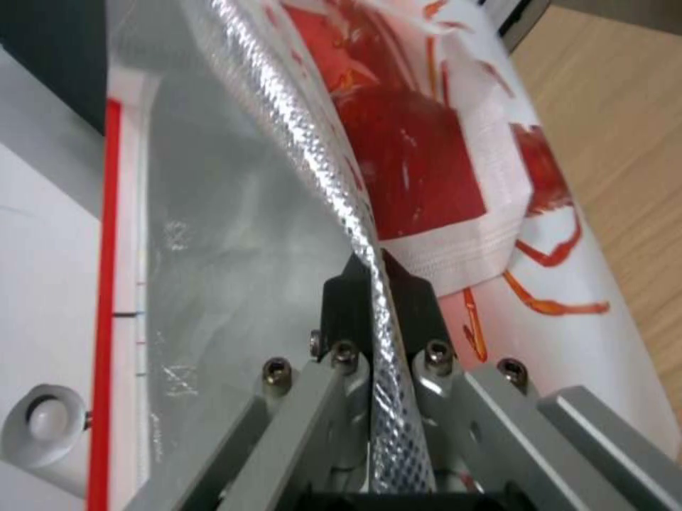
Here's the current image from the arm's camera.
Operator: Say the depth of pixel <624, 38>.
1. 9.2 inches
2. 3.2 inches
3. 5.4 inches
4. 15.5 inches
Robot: 4
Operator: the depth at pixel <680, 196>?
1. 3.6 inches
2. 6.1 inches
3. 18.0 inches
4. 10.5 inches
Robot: 4
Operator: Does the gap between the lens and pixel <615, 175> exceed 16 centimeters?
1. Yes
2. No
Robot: 1
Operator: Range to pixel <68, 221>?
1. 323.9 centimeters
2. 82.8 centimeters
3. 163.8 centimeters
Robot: 2
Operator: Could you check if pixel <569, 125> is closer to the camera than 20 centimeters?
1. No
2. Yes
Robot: 1
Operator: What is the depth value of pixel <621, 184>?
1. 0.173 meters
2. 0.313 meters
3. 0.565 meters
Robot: 2
